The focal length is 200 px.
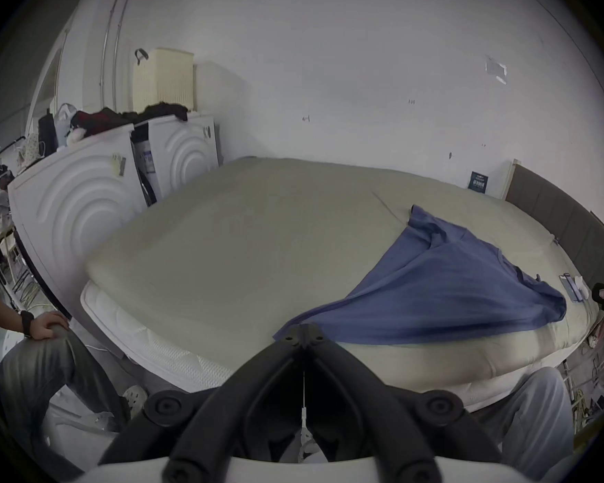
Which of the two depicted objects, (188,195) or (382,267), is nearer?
(382,267)

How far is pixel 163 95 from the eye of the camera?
2.436ft

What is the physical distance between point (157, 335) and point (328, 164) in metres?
1.084

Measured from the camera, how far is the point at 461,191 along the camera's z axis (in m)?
0.880

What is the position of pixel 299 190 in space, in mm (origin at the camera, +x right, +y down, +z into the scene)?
(-8, -184, 688)

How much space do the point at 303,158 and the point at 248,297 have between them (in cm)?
112.9

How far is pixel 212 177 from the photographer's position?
0.817m

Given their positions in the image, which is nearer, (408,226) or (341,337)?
(341,337)

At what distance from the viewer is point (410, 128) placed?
0.968 m

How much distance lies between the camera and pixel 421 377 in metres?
0.188

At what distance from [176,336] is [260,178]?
69.7 cm

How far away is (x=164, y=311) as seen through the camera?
265 mm

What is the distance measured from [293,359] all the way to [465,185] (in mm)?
1617

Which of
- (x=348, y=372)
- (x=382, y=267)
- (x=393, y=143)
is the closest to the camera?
(x=348, y=372)

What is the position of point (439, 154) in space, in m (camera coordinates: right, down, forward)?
(0.913, -0.581, 1.005)

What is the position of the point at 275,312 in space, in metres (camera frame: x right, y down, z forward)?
(-0.041, 0.110, 0.286)

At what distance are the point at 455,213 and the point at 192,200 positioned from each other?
3.244 feet

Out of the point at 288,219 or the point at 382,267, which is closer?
the point at 382,267

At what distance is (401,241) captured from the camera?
43.9 centimetres

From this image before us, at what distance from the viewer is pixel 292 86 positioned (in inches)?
37.92

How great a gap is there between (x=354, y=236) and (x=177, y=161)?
3.068 ft

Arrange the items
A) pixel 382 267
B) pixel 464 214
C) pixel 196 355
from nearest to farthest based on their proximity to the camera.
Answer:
1. pixel 196 355
2. pixel 382 267
3. pixel 464 214

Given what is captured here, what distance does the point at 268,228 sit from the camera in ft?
1.576
